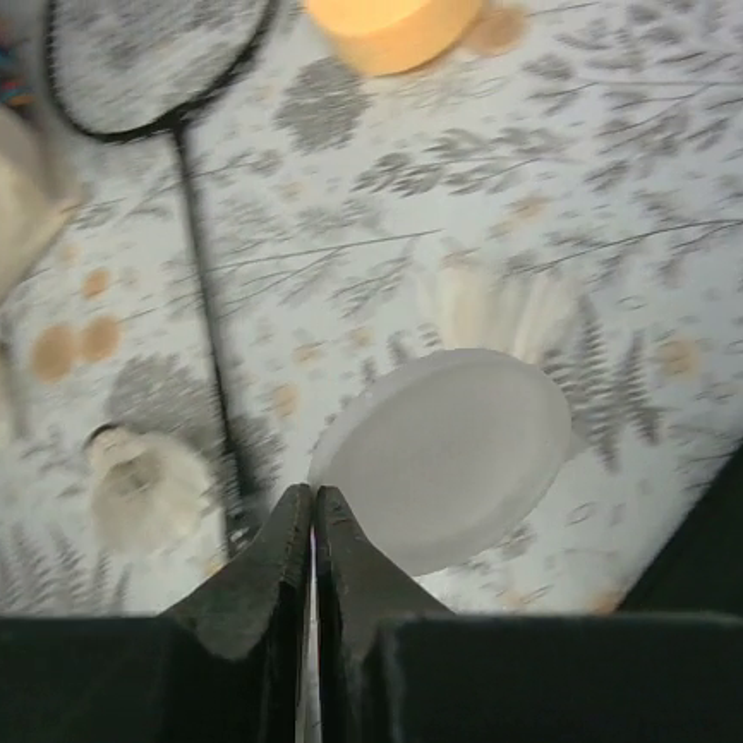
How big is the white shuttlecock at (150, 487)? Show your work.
Real size ≈ 6.6 cm
Edge pixels: (150, 433), (150, 551)
Size in the image = 551 - 433 = 118 px
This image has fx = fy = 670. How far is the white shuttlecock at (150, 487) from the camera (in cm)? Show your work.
Distance from the camera = focal length * real size / size in the image = 670 * 6.6 / 118 = 37.5 cm
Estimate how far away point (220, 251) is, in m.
0.389
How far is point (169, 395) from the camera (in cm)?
38.6
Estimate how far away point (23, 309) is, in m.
0.457
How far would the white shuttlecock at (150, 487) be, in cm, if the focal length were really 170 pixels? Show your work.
Distance from the camera = focal length * real size / size in the image = 170 * 6.6 / 118 = 9.5 cm
